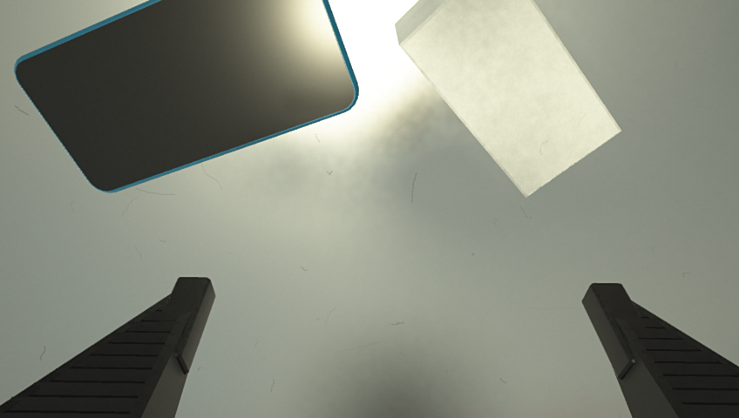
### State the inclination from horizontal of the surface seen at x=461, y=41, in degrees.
roughly 0 deg

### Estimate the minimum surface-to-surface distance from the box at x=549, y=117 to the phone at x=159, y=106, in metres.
roughly 0.023 metres

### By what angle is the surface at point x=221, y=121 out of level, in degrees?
roughly 0 deg

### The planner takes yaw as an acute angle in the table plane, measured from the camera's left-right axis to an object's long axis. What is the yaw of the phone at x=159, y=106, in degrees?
roughly 20 deg

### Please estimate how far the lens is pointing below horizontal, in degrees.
roughly 62 deg

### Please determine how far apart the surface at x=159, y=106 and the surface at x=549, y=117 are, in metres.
roughly 0.168 metres

